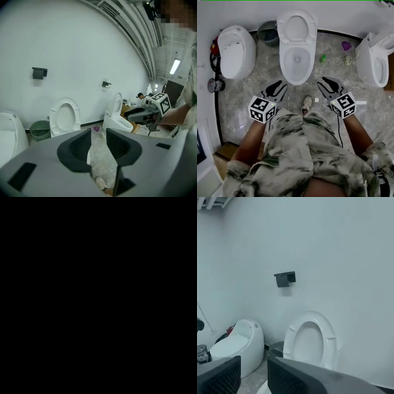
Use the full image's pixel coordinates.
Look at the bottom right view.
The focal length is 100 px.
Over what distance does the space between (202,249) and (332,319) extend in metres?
1.994

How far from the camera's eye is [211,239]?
1230 millimetres

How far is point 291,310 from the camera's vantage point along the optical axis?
114.9cm

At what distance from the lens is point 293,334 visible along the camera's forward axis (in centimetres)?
73.3

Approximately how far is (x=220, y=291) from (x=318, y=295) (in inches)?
57.16

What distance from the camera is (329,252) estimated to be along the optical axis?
0.876 metres

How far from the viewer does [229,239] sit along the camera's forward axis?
1380 millimetres

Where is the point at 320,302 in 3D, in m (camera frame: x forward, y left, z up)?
(0.996, -0.227, -0.062)

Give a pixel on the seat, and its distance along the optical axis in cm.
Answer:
(310,339), 69.0 cm

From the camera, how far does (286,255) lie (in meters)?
1.044

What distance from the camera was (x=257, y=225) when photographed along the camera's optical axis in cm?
110.1

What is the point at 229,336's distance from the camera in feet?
3.362

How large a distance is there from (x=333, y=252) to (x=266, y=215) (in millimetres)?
830

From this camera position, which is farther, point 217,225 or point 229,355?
point 217,225

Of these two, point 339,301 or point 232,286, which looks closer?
point 339,301

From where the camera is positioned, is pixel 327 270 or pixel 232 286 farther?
pixel 232 286

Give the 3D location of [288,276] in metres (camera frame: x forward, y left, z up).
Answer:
(1.002, 0.063, 0.184)

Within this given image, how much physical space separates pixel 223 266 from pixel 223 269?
0.061 meters
